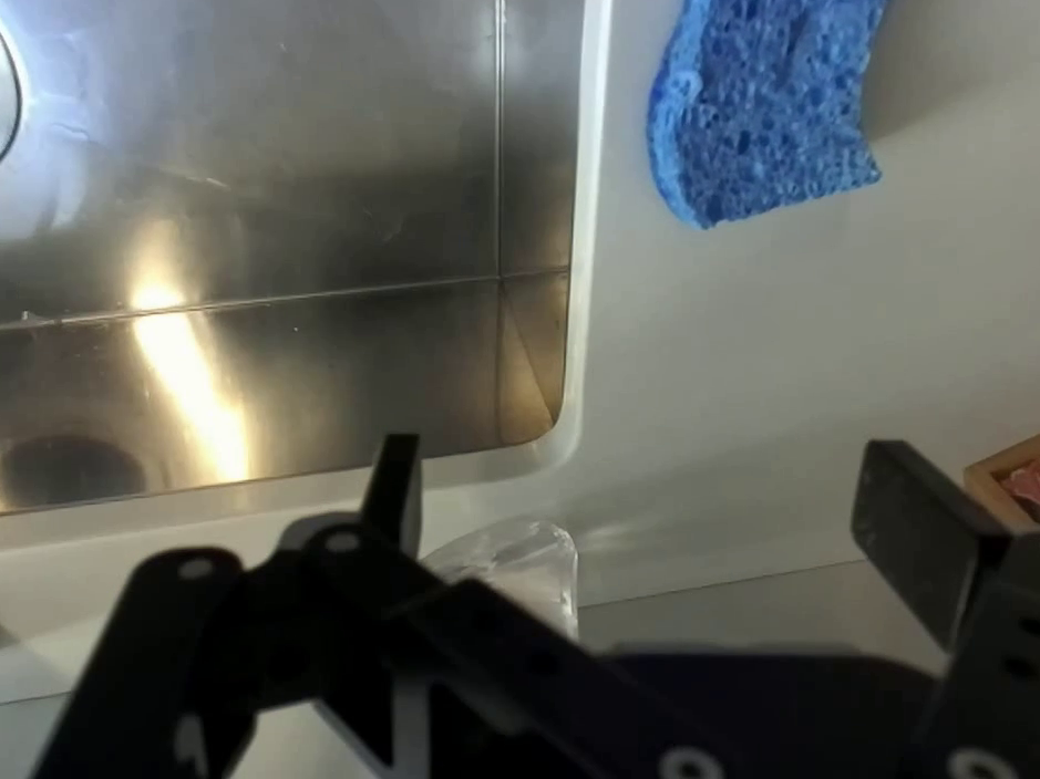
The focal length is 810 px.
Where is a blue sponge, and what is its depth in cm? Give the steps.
Pixel: (757, 94)
Endpoints: (650, 105), (860, 105)
Span in the image = 860 - 650 = 210 px
Actual span ≈ 6.2 cm
Distance from the camera = focal length · actual span / span in the image = 810 · 6.2 / 210 = 23.9 cm
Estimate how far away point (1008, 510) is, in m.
0.389
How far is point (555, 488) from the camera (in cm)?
35.7
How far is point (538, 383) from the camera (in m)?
0.406
